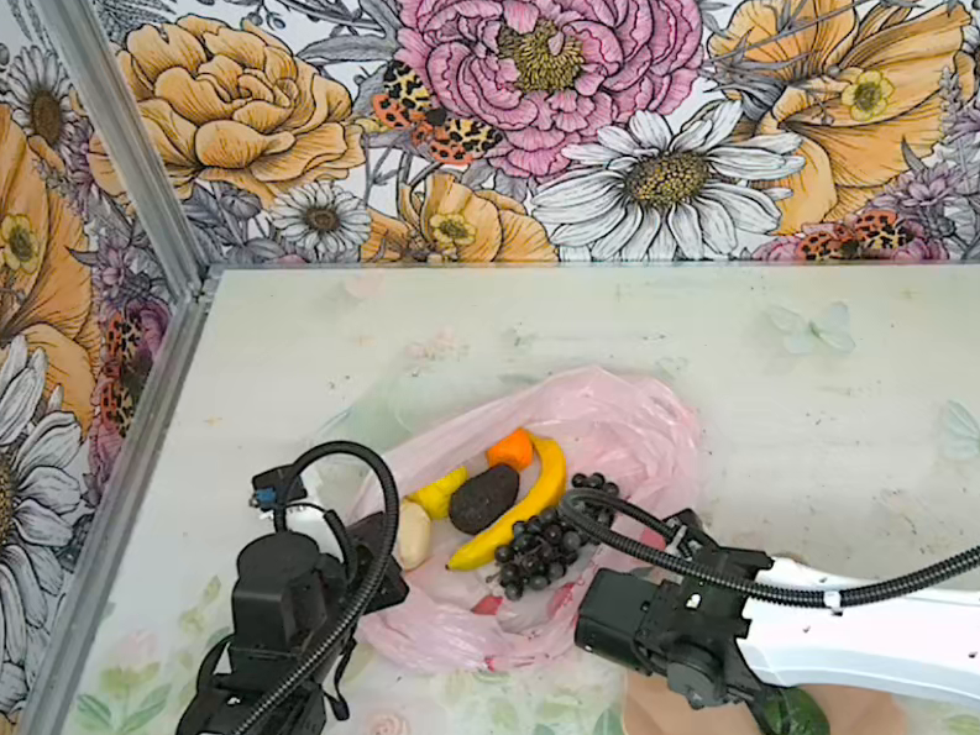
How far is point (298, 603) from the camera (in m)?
0.659
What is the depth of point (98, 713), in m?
0.866
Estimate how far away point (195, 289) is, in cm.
126.0
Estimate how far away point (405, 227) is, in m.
1.234
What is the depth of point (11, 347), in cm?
90.6
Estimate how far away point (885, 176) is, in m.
1.179
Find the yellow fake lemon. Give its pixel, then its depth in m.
(436, 497), 0.957 m
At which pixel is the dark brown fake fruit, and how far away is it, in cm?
(477, 499), 95.6 cm
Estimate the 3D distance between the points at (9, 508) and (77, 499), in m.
0.129
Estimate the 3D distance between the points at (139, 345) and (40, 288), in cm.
21.0
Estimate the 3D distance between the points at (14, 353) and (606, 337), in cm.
63.3
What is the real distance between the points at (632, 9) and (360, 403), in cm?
54.2
